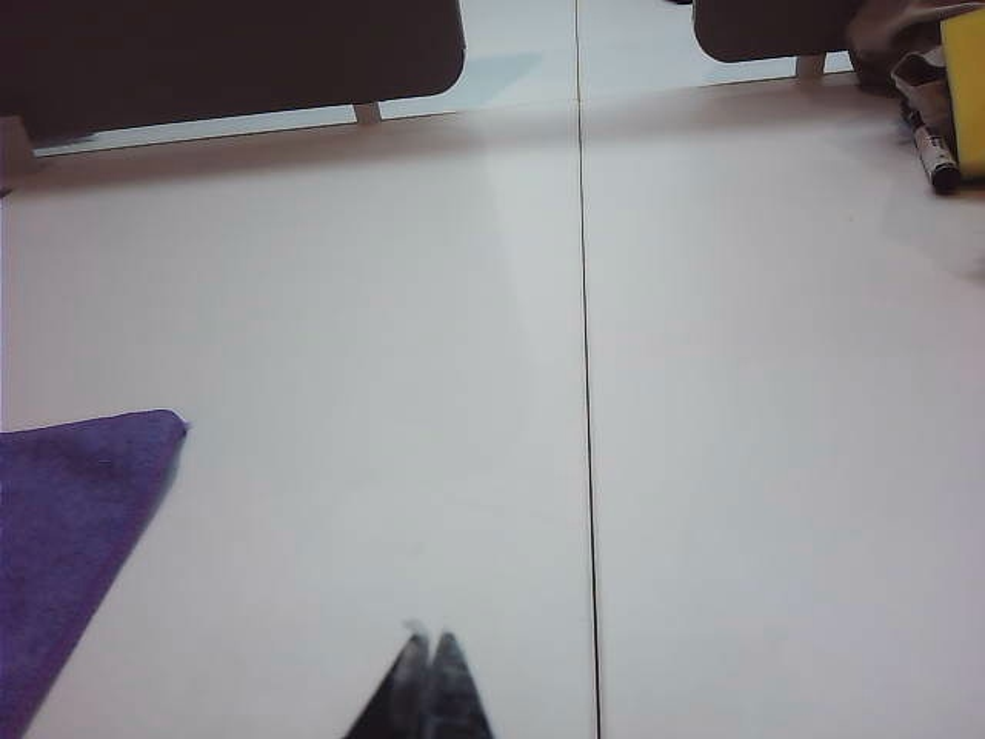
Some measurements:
Tell me how far the end effector's fingertips are from the cloth at <83, 484>.
Answer:
27.4 centimetres
